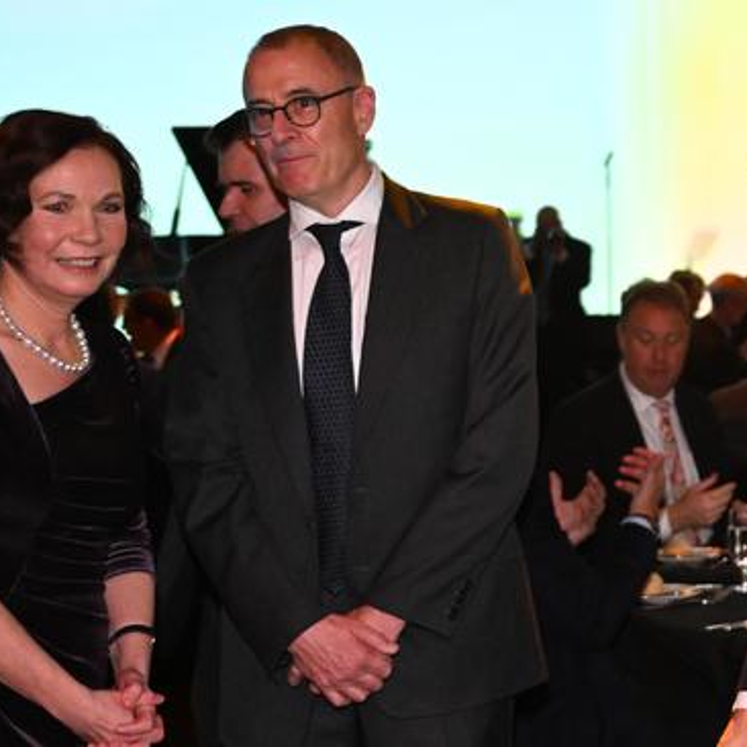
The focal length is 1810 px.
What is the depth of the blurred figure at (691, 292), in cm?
946.9
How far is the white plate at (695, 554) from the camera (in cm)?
467.6
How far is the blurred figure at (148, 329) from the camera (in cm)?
743.8
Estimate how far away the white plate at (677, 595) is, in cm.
427.3
